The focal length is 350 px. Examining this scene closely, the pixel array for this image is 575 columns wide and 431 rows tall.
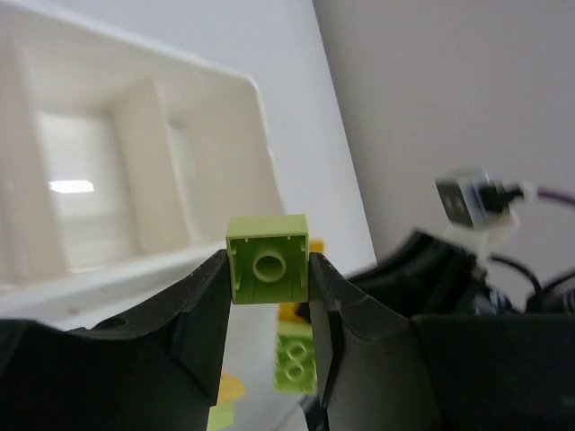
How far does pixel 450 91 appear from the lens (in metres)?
0.639

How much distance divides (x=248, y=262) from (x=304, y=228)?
1.04 inches

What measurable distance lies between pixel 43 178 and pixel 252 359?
263 mm

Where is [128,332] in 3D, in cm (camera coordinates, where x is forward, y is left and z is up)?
(6.7, 3.1, -2.1)

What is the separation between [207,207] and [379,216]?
475 millimetres

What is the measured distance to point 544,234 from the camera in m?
0.599

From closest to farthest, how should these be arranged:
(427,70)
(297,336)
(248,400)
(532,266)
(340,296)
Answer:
(340,296), (297,336), (248,400), (532,266), (427,70)

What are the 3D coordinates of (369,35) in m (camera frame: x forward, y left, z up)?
(0.705, -0.162, 0.374)

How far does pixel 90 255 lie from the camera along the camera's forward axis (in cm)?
25.6

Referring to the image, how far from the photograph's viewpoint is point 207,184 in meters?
0.363

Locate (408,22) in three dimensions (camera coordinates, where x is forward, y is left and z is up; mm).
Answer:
(663, -226, 377)

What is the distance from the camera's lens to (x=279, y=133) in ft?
1.625

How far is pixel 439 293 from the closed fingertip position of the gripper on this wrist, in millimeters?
153

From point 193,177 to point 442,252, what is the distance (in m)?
0.239

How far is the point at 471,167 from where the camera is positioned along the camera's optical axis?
2.095 ft

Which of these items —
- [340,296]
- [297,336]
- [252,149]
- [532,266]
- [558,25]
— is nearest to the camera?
[340,296]

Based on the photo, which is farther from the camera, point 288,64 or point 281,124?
point 288,64

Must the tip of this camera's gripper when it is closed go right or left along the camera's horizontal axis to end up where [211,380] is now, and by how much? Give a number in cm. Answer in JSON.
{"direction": "left", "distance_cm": 1.7}

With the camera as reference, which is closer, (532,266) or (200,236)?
(200,236)

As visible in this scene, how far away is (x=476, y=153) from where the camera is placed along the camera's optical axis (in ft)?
2.066

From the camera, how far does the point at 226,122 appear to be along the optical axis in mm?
342

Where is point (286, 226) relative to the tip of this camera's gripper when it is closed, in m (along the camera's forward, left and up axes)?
(-0.008, -0.004, 0.014)

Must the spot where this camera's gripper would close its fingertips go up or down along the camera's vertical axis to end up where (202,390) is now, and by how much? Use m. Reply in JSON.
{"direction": "down", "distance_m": 0.029}

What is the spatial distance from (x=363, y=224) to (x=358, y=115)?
239mm

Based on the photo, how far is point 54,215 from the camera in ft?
0.683

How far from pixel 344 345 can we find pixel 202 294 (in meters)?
0.043
